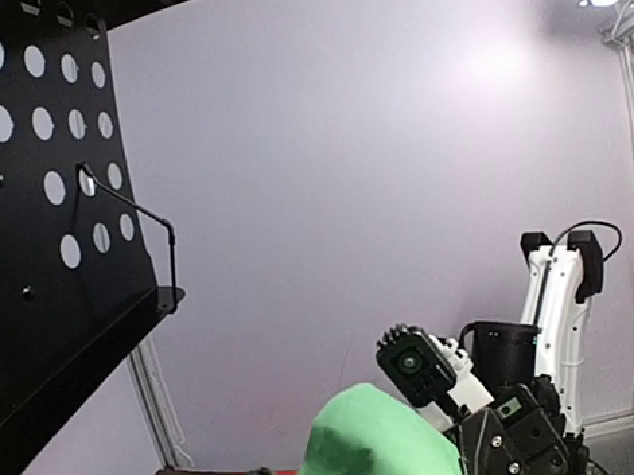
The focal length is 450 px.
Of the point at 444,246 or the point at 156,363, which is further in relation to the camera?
the point at 156,363

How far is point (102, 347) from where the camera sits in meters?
0.267

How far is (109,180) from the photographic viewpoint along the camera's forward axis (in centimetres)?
33.5

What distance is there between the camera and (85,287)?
0.279m

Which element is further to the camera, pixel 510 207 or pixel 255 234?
pixel 255 234

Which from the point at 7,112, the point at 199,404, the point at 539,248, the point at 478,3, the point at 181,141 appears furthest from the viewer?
the point at 199,404

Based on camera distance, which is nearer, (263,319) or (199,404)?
(263,319)

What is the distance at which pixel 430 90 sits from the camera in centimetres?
71.4

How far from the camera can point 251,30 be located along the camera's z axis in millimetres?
754

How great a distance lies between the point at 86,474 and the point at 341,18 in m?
0.916

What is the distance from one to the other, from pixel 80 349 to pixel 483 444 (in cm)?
25.1

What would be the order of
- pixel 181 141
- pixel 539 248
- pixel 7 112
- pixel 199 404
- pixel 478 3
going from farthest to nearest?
pixel 199 404
pixel 181 141
pixel 478 3
pixel 539 248
pixel 7 112

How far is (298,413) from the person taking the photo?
0.844 metres

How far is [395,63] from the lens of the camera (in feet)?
2.356

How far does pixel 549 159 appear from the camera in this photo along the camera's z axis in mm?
691

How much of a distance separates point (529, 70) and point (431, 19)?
18.8 cm

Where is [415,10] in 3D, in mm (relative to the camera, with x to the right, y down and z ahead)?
(164, -390, 697)

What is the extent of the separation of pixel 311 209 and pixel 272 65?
0.265 metres

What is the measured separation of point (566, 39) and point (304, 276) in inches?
24.80

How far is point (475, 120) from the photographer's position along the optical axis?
70.7 centimetres

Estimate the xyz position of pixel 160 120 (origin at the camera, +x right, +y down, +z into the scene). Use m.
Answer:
(-0.297, -0.223, 0.810)

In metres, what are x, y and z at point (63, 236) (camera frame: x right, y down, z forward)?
(-0.165, -0.002, 0.264)

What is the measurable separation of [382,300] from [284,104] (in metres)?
0.383
